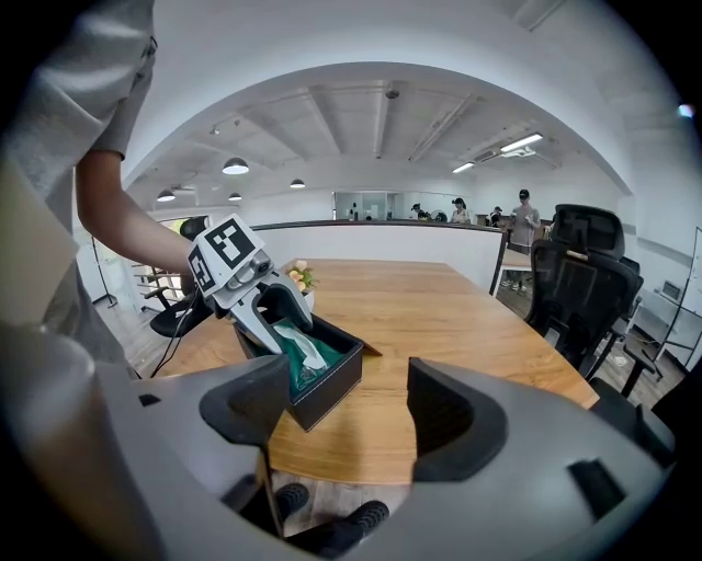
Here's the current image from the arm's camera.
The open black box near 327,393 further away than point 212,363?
No.

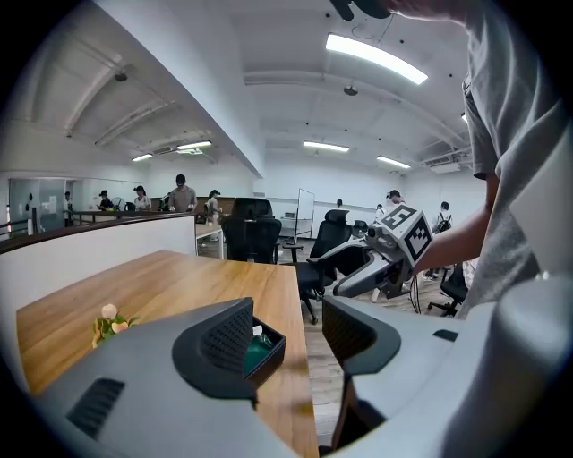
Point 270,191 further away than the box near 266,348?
Yes.

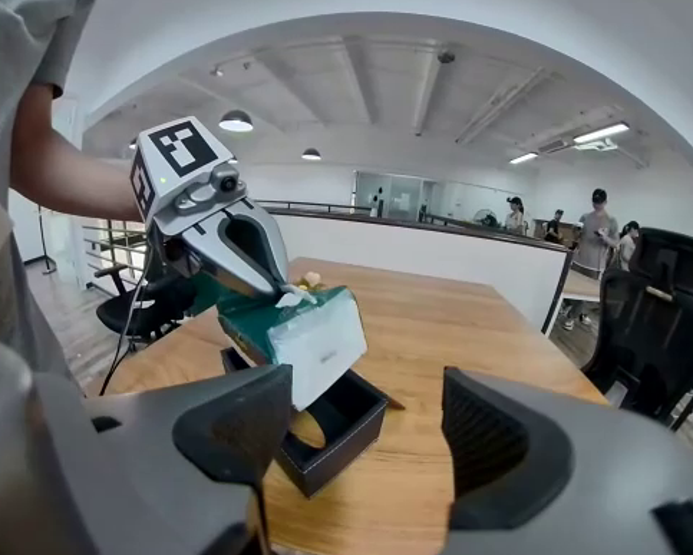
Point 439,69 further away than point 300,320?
Yes.

